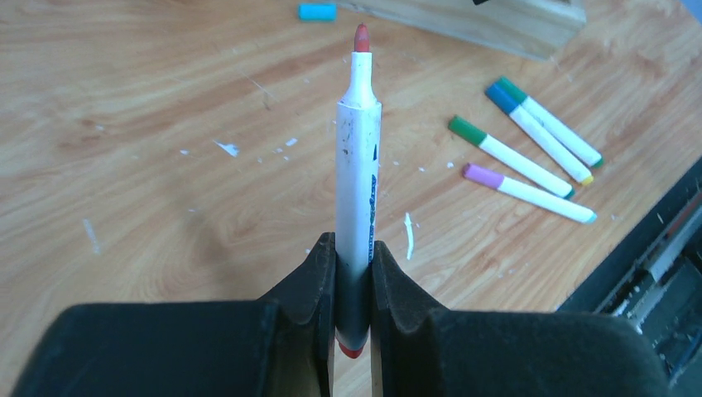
farther from viewpoint the spot at (28, 313) vs the spot at (479, 262) ... spot at (479, 262)
depth diff the spot at (481, 127) - the spot at (315, 183) (cm) ... 5.9
measured distance the spot at (28, 313) to the spot at (406, 184) (cm) ... 23.4
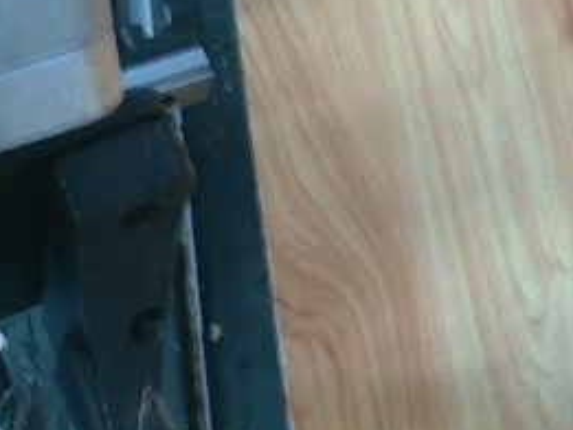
farther from viewpoint the spot at (369, 36) vs the spot at (163, 106) ... spot at (369, 36)
measured distance the spot at (422, 303) to the spot at (543, 128) (cm) ... 6.4
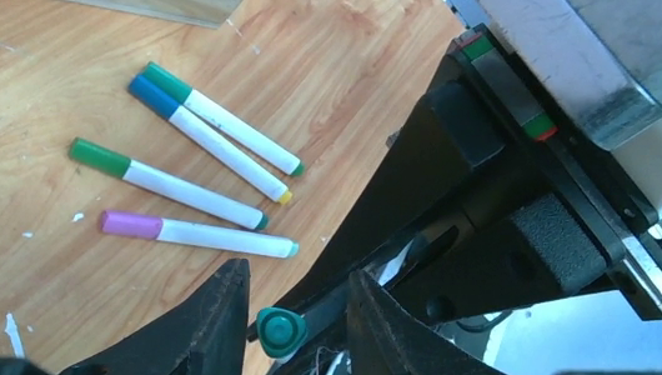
measured distance the spot at (469, 106) to the spot at (140, 168) (cm) ... 21.6
